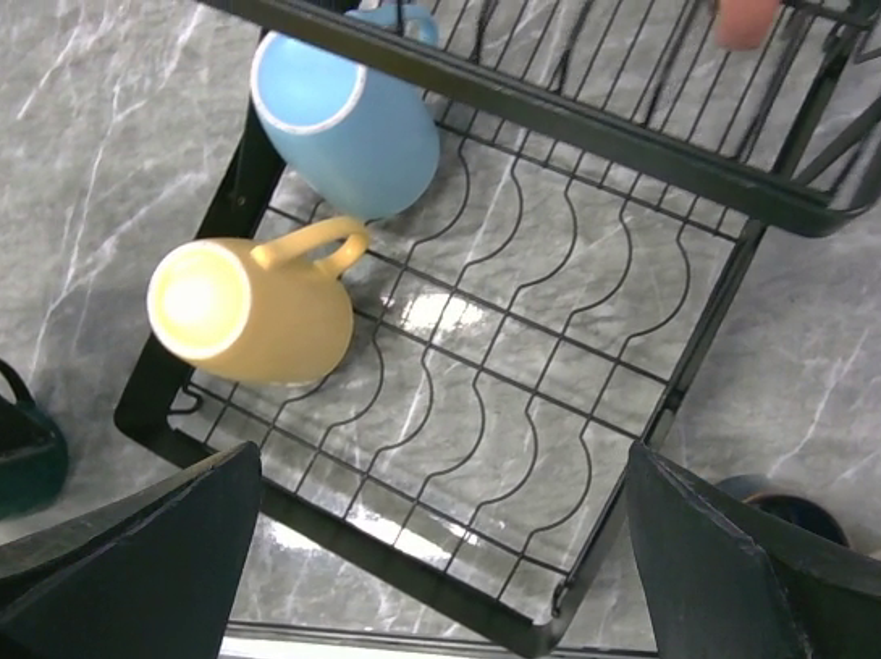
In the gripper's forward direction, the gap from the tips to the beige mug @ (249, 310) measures 136 mm.
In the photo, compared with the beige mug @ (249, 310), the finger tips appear lower.
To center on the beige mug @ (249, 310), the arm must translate left.
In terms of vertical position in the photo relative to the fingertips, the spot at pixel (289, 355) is further up.
